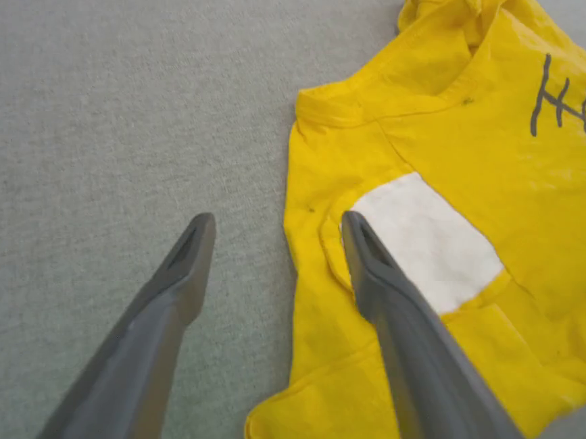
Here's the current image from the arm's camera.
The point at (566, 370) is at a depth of 0.15 meters.
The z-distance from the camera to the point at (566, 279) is 0.16 meters.
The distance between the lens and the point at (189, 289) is 0.08 meters.
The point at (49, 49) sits 0.18 meters from the camera.
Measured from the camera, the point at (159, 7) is 0.23 meters away.
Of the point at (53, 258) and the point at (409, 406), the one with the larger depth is the point at (53, 258).
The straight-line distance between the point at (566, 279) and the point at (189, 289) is 0.17 meters.
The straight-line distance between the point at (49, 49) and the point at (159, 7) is 0.09 meters.
